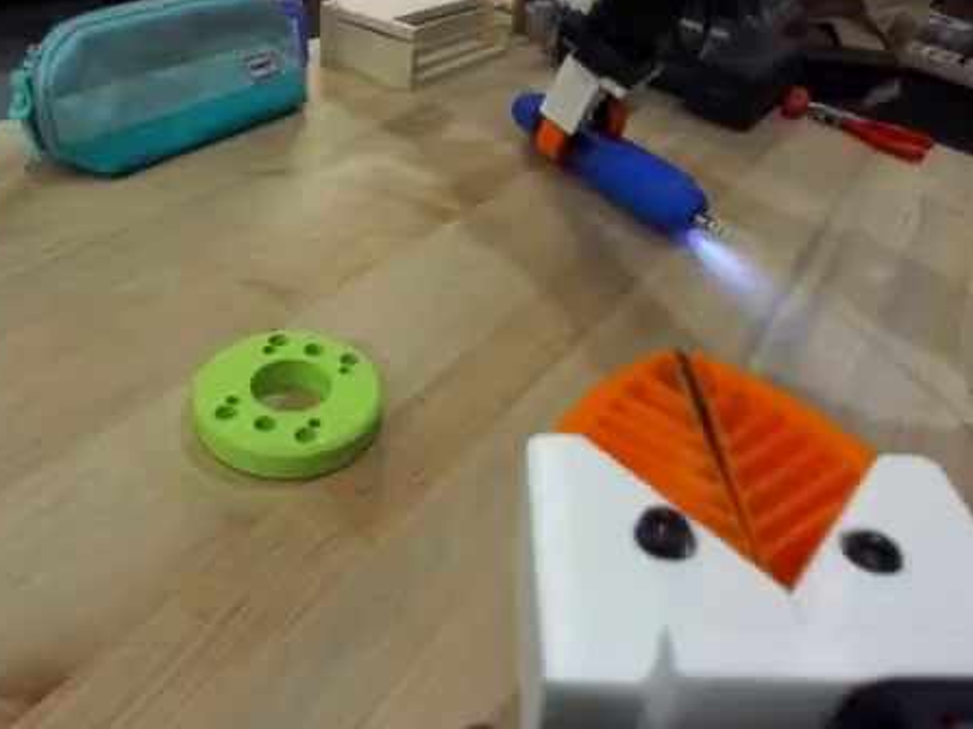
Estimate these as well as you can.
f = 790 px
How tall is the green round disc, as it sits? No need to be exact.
About 21 mm
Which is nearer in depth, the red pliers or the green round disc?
The green round disc
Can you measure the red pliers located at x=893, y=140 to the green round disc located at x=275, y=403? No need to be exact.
About 721 mm
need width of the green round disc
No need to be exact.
About 85 mm
